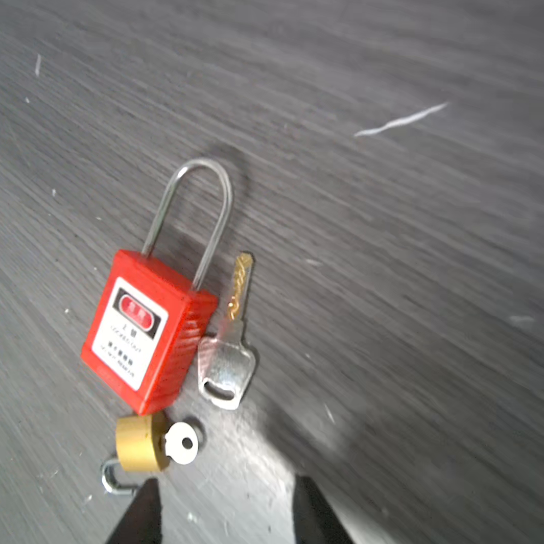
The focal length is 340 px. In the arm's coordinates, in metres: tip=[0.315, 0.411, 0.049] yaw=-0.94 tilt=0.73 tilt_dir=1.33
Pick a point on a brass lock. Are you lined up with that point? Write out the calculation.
Brass lock: at (139, 442)
Spot straight below the gripper: (269, 456)
Error right in the image ≈ -0.050 m
Error up in the image ≈ 0.001 m
Image right, in the arm's axes = (cos(yaw), sin(yaw)) = (cos(-0.94), sin(-0.94)) = (0.590, -0.808)
Image up, in the arm's axes = (-sin(yaw), cos(yaw)) = (0.808, 0.590)
Move = error right · image right + error up · image up = -0.050 · (0.590, -0.808) + 0.001 · (0.808, 0.590) = (-0.029, 0.041) m
Target = tip + move = (0.315, 0.411) + (-0.029, 0.041) = (0.286, 0.452) m
Distance to move = √((-0.029)² + 0.041²) = 0.050 m
Lined up (within 0.02 m)? 0.050 ≥ 0.02, so no
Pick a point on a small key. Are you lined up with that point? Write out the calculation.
Small key: at (185, 442)
Spot straight below the gripper: (269, 456)
Error right in the image ≈ -0.034 m
Error up in the image ≈ 0.000 m
Image right, in the arm's axes = (cos(yaw), sin(yaw)) = (cos(-0.94), sin(-0.94)) = (0.590, -0.808)
Image up, in the arm's axes = (-sin(yaw), cos(yaw)) = (0.808, 0.590)
Move = error right · image right + error up · image up = -0.034 · (0.590, -0.808) + 0.000 · (0.808, 0.590) = (-0.020, 0.027) m
Target = tip + move = (0.315, 0.411) + (-0.020, 0.027) = (0.295, 0.438) m
Distance to move = √((-0.020)² + 0.027²) = 0.034 m
Lined up (within 0.02 m)? 0.034 ≥ 0.02, so no
